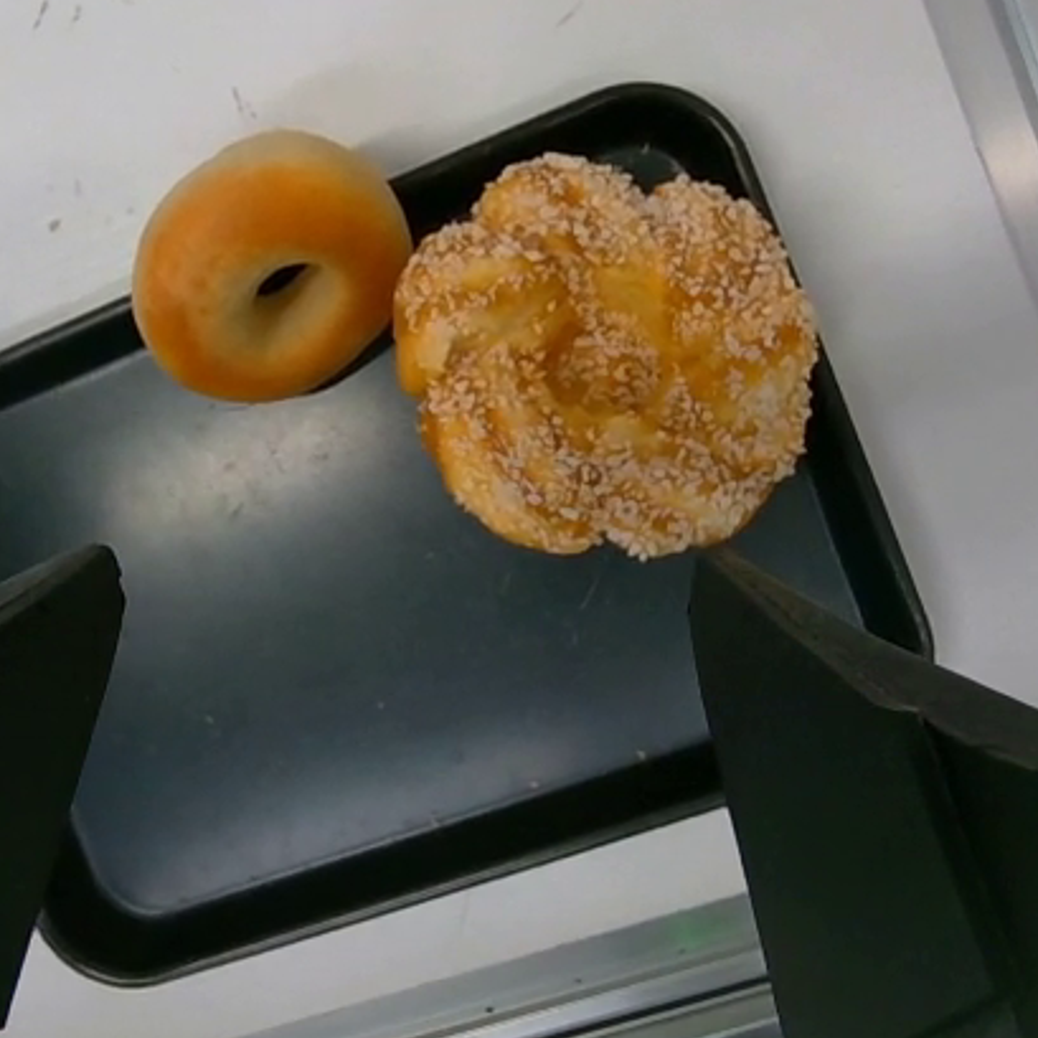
Is the width of the doughnut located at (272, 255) over 23 cm? (yes/no)
Answer:
No.
To get to the black tray located at (374, 706), what vertical direction in the photo does the doughnut need to move in?
Answer:
Down.
